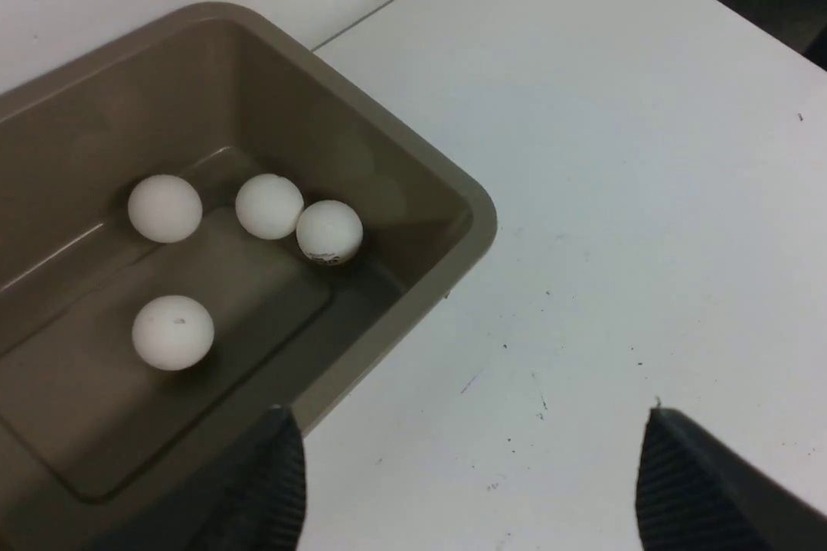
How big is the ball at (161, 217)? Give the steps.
Physical size: about 4.0 cm
Edges: (154, 240), (175, 176)
Size in the image = sqrt((175 - 154)^2 + (240 - 176)^2) = 67 px
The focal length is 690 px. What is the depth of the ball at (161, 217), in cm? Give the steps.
Depth = focal length * physical size / size in the image = 690 * 4.0 / 67 = 41.2 cm
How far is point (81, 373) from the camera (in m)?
0.380
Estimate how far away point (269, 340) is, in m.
0.411
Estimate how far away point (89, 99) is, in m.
0.367
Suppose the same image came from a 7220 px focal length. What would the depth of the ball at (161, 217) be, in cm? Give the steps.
Depth = focal length * physical size / size in the image = 7220 * 4.0 / 67 = 431.0 cm
